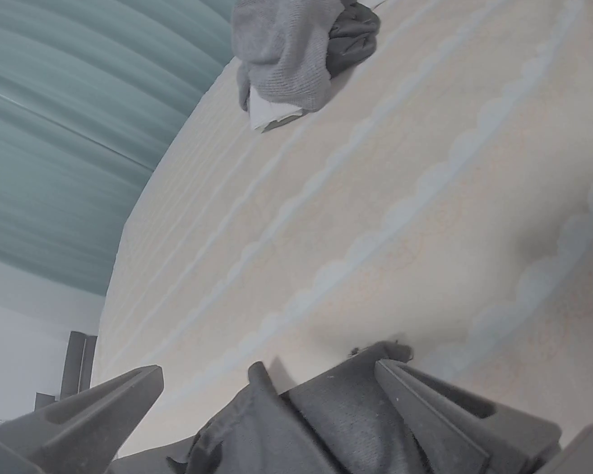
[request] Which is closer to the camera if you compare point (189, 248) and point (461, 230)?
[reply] point (461, 230)
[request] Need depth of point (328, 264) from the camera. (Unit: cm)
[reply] roughly 15.3 centimetres
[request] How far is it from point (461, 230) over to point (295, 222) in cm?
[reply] roughly 11.8 centimetres
